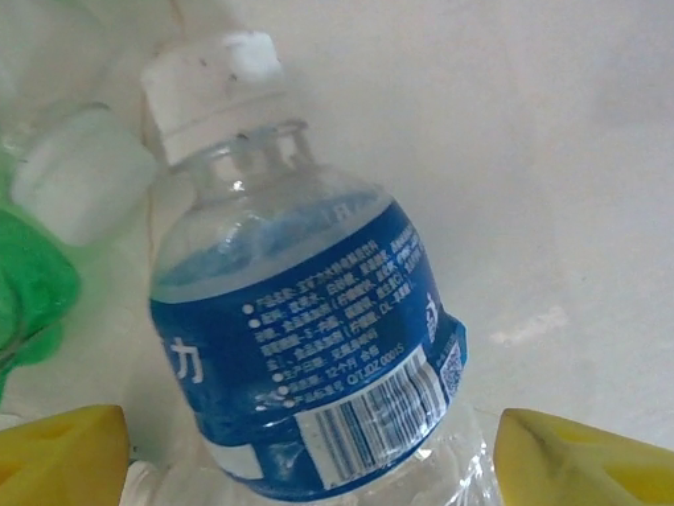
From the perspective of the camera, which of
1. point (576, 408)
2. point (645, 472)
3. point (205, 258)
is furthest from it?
point (576, 408)

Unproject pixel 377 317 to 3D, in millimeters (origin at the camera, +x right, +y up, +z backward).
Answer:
(7, -12, -96)

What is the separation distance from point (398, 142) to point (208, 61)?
0.062 metres

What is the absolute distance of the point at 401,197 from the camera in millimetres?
147

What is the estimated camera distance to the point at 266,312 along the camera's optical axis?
0.091 m

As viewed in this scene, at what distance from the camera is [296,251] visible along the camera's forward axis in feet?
0.305

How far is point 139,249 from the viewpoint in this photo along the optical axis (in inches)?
6.09

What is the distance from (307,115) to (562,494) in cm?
10.8

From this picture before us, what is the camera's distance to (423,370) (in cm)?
10.3

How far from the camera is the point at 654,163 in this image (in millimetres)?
142

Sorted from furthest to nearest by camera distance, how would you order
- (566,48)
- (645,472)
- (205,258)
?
(566,48), (205,258), (645,472)

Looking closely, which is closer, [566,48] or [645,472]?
[645,472]

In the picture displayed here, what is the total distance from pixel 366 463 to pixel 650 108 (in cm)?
11.6

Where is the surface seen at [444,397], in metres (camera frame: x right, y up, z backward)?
(0.022, -0.029, -0.107)

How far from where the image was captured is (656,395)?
156mm

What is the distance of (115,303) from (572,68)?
0.483 ft

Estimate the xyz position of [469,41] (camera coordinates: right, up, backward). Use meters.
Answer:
(0.035, 0.056, -0.138)

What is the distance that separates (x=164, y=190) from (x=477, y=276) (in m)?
0.094

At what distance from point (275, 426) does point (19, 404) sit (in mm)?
123

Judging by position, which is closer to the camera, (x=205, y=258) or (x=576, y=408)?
(x=205, y=258)

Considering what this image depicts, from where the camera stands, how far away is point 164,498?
0.145 m

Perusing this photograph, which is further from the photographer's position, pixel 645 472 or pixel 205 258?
pixel 205 258

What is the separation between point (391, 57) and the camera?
0.139 metres
